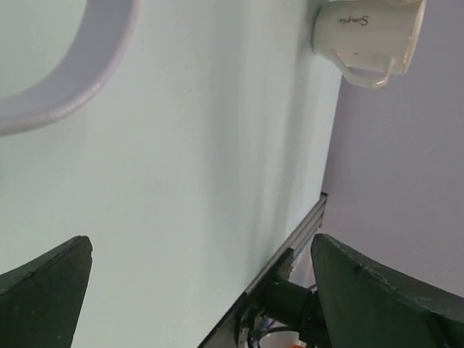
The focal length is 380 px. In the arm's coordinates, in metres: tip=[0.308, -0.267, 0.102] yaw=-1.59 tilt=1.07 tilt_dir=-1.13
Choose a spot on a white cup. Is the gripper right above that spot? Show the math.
White cup: at (367, 33)
Spot straight below the gripper: (49, 191)
Error right in the image ≈ 0.393 m
Error up in the image ≈ 0.049 m
Image right, in the arm's axes = (cos(yaw), sin(yaw)) = (cos(-1.59), sin(-1.59)) = (-0.019, -1.000)
Image up, in the arm's axes = (-sin(yaw), cos(yaw)) = (1.000, -0.019)
Move = error right × image right + error up × image up = 0.393 × (-0.019, -1.000) + 0.049 × (1.000, -0.019) = (0.042, -0.394) m
Goal = tip + move = (0.308, -0.267) + (0.042, -0.394) = (0.350, -0.661) m
Distance to move = √(0.042² + (-0.394)²) = 0.396 m
Lined up (within 0.02 m)? 0.396 ≥ 0.02, so no
